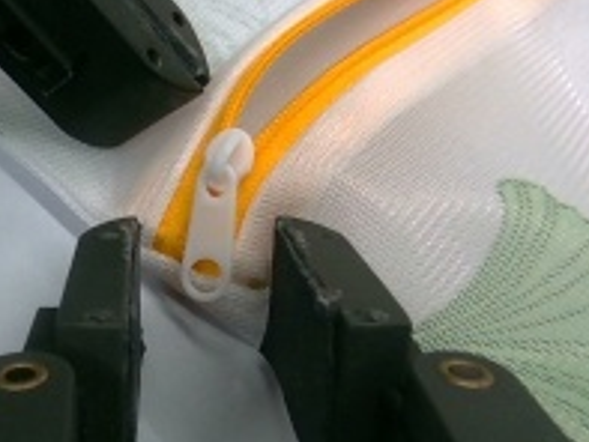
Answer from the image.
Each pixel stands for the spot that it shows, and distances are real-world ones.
Distance from point (411, 132) to point (4, 37)? Reply in plain English.
Estimated: 7.0 cm.
Distance from camera: which is greater, point (387, 324) or point (222, 109)? Reply in plain English.
Point (222, 109) is further away.
Measure how far point (288, 338) and point (384, 49) are from each other. Reply in plain English.
Roughly 6.7 cm.
Estimate the real-world distance between point (222, 109) and point (387, 324). Reply in plain English.
Estimated: 5.1 cm.
